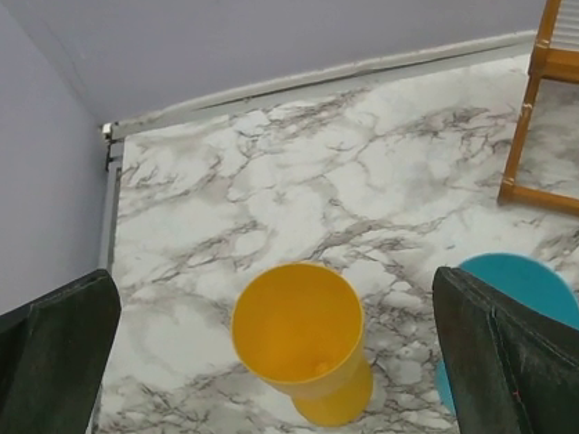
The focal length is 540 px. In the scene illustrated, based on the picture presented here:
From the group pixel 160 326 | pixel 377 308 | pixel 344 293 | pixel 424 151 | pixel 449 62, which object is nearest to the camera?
pixel 344 293

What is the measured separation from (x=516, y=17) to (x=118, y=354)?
23.17 inches

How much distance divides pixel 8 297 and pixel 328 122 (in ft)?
1.25

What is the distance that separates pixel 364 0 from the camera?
606mm

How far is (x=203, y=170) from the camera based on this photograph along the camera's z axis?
25.11 inches

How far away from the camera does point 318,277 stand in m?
0.37

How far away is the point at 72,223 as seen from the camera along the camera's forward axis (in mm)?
622

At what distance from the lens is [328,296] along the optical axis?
385 millimetres

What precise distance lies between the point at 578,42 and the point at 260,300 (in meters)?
0.44

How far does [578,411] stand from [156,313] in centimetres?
51.8

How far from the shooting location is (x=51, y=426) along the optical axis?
10.9 cm

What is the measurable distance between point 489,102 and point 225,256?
0.34 metres

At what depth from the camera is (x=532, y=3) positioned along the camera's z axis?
62.5 cm

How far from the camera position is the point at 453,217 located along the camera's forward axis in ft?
1.77

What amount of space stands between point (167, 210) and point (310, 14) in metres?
0.28

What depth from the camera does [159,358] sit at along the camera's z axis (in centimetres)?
52.9

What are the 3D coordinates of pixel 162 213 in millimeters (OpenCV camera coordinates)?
(-144, -4, 618)

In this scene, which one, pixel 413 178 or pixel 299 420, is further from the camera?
pixel 413 178

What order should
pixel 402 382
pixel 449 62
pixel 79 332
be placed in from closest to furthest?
pixel 79 332 → pixel 402 382 → pixel 449 62

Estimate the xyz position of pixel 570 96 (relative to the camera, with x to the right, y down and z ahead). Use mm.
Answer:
(308, -133, 584)

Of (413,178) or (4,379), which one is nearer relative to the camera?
(4,379)

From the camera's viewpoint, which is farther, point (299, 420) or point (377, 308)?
point (377, 308)

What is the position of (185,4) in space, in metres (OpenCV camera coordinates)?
(-0.114, -0.234, 0.595)
